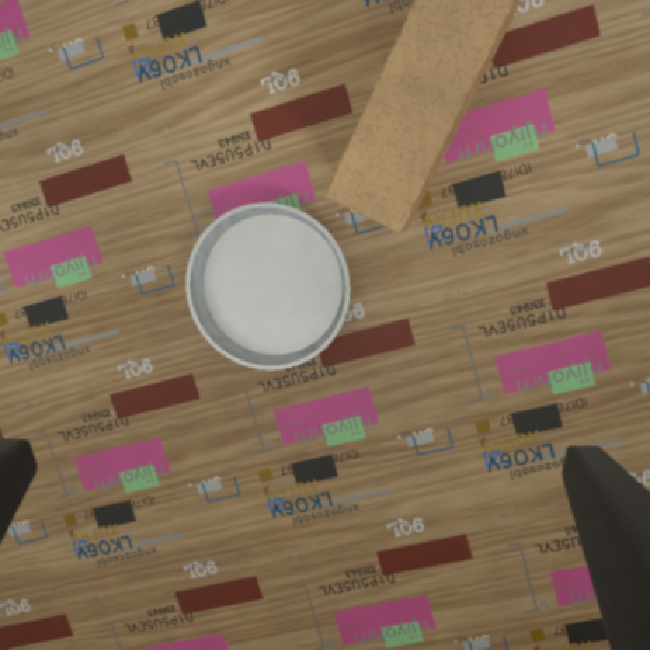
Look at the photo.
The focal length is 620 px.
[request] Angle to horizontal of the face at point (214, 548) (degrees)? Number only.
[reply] 0
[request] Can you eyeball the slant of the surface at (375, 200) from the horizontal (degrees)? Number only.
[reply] 0
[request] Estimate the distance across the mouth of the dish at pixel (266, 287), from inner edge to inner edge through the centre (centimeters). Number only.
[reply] 10
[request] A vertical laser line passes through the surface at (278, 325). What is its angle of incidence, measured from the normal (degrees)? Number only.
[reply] 0
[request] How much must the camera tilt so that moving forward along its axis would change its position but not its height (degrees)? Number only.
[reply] 77
